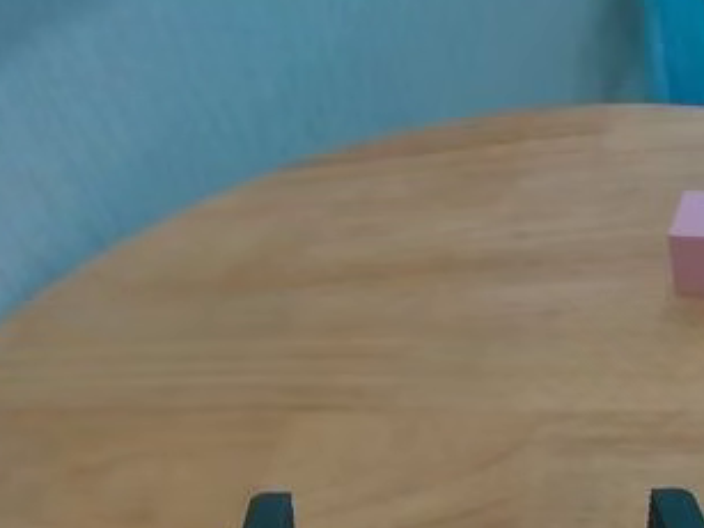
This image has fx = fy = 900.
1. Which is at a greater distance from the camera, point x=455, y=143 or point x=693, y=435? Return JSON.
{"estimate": "point x=455, y=143"}
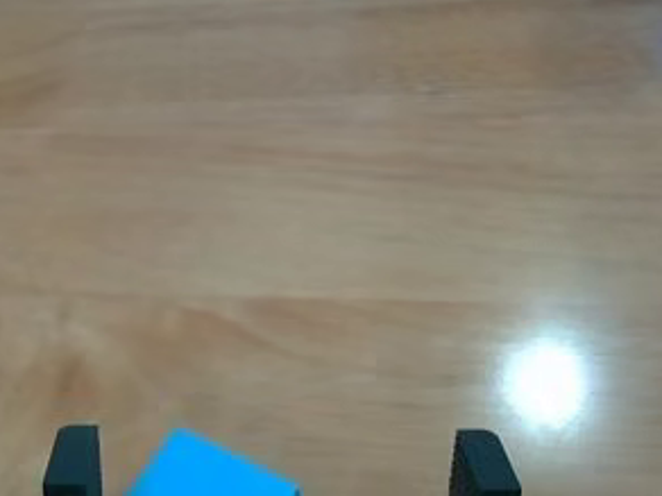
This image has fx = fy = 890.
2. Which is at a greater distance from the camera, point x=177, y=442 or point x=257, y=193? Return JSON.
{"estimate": "point x=257, y=193"}
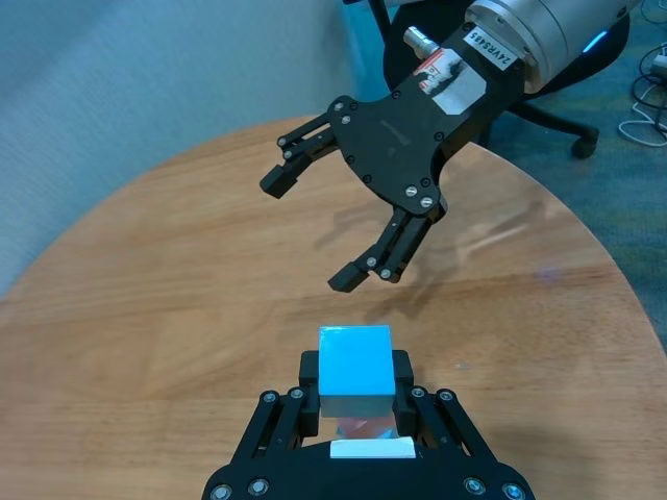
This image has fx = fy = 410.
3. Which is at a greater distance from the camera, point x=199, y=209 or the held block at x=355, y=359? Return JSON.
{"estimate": "point x=199, y=209"}
